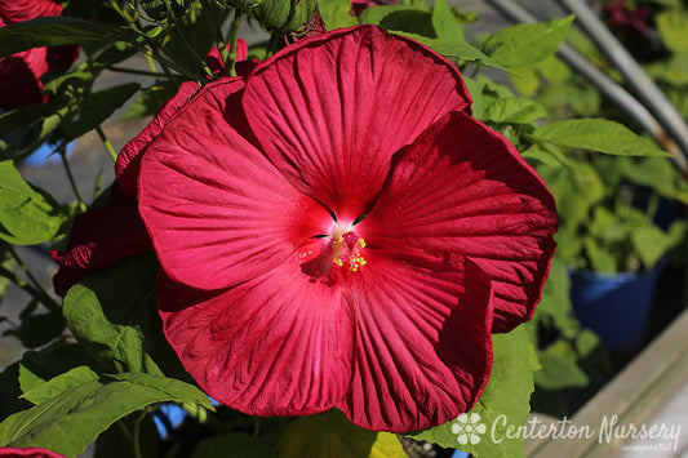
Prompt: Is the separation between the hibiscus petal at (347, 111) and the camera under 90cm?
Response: yes

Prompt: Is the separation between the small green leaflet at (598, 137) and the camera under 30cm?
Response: no

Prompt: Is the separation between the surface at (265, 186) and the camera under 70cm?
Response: yes

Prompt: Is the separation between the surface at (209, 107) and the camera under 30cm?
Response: no

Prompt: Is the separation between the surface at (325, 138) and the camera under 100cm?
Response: yes

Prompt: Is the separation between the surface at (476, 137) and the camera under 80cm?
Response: yes

